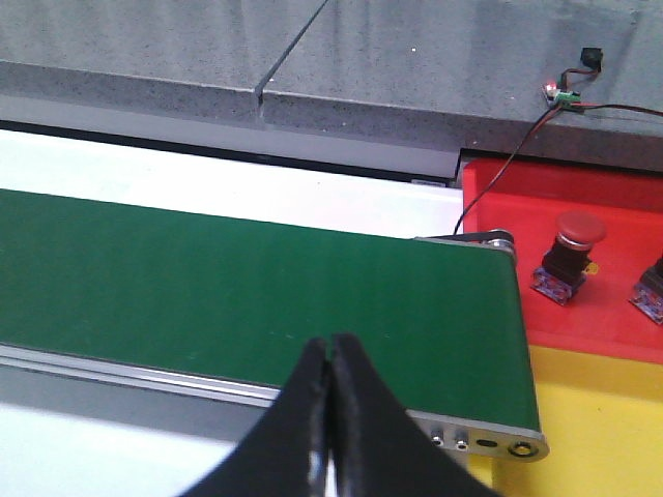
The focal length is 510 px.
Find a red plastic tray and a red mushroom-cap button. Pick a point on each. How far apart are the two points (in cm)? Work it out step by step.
Red plastic tray: pixel (599, 321), depth ≈ 43.1 cm
Red mushroom-cap button: pixel (581, 227), depth ≈ 40.7 cm
Gap in the image plane ≈ 8.3 cm
Depth gap = 43.1 − 40.7 = 2.4 cm
Total distance = √(gap in the image plane² + depth gap²) = √(8.3² + 2.4²) = 8.6 cm
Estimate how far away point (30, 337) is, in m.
0.323
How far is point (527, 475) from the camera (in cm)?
33.1
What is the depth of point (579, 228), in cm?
40.6
